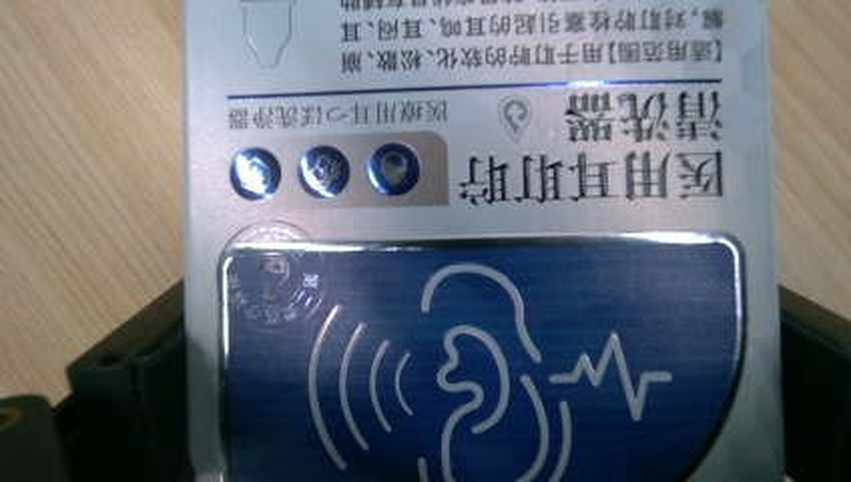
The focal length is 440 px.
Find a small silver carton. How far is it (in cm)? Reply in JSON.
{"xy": [472, 151], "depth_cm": 6.0}
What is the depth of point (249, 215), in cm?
6.1
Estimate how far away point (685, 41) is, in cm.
5.9
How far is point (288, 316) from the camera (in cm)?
6.1
